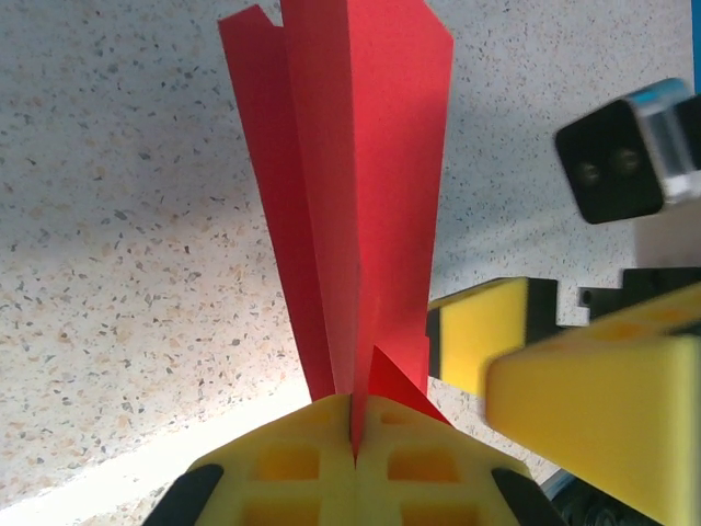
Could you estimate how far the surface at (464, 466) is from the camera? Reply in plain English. About 63 mm.
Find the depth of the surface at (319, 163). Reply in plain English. The surface at (319, 163) sits about 113 mm away.
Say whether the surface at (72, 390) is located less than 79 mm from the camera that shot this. No
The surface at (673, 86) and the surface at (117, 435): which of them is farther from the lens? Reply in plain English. I think the surface at (117, 435).
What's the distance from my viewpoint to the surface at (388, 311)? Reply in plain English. Somewhere near 122 mm.
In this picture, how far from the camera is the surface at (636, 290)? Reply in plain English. About 152 mm.
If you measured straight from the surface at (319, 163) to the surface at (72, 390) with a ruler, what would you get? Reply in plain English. Looks like 137 mm.
